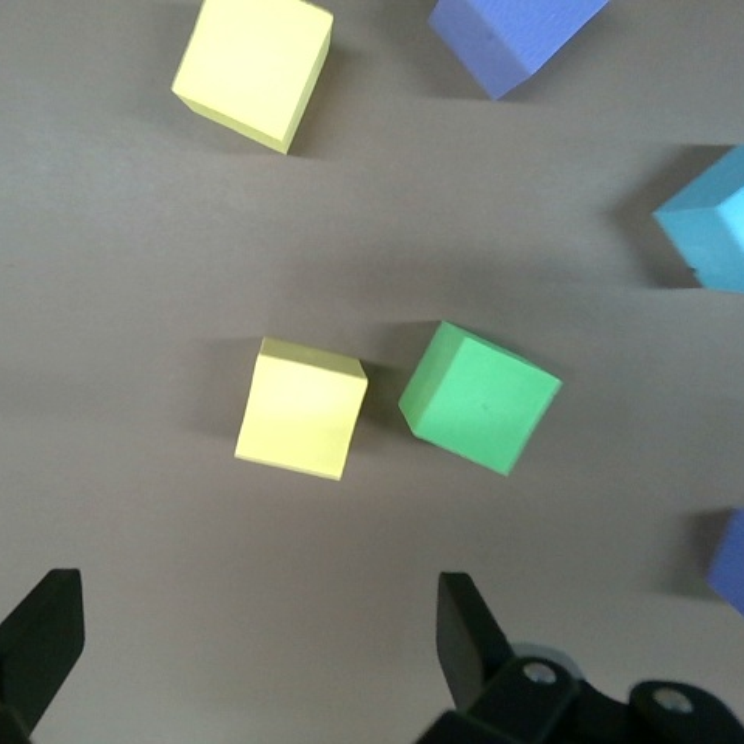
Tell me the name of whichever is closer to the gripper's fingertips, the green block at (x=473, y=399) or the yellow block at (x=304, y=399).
the yellow block
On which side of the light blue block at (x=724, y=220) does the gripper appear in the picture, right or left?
left
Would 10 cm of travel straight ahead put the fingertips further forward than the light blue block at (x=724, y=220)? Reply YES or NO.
NO
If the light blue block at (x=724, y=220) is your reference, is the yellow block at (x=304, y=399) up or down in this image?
down
